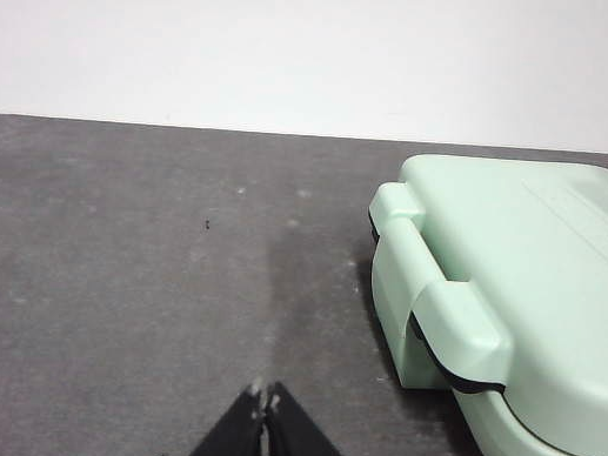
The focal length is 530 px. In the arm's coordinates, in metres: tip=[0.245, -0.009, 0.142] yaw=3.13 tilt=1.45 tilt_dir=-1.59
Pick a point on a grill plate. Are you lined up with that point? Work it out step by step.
Grill plate: at (520, 308)
Spot straight below the gripper: below the image
Offset right in the image ≈ 0.110 m
Offset up in the image ≈ 0.099 m
Image right, in the arm's axes = (cos(yaw), sin(yaw)) = (cos(3.13), sin(3.13)) = (-1.000, 0.012)
Image up, in the arm's axes = (-sin(yaw), cos(yaw)) = (-0.012, -1.000)
Move = offset right × image right + offset up × image up = 0.110 × (-1.000, 0.012) + 0.099 × (-0.012, -1.000) = (-0.111, -0.098) m
Target = tip + move = (0.245, -0.009) + (-0.111, -0.098) = (0.134, -0.107) m
Length of the move = √((-0.111)² + (-0.098)²) = 0.148 m
Lined up (within 0.02 m)? 0.148 ≥ 0.02, so no
